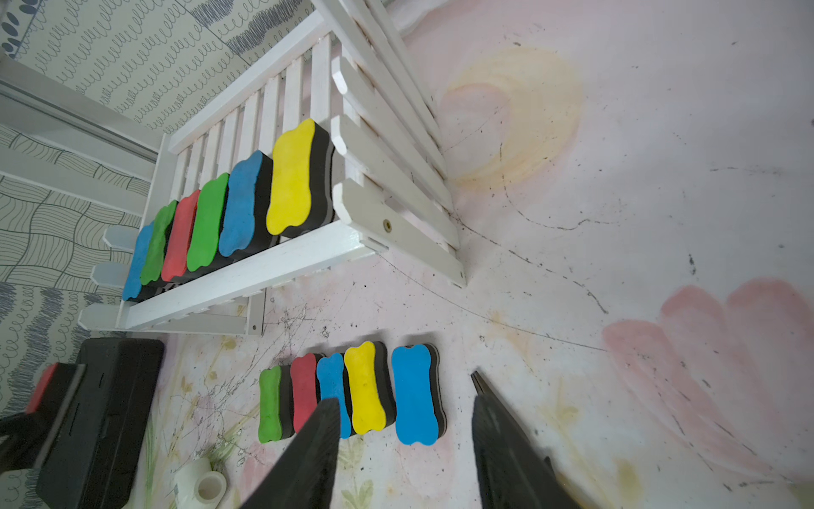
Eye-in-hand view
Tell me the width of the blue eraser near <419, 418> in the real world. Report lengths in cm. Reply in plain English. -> Measured across, the blue eraser near <419, 418> comes to 3.8 cm.
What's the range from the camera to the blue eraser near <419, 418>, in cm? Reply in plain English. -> Relative to the camera, the blue eraser near <419, 418> sits at a depth of 23.0 cm.
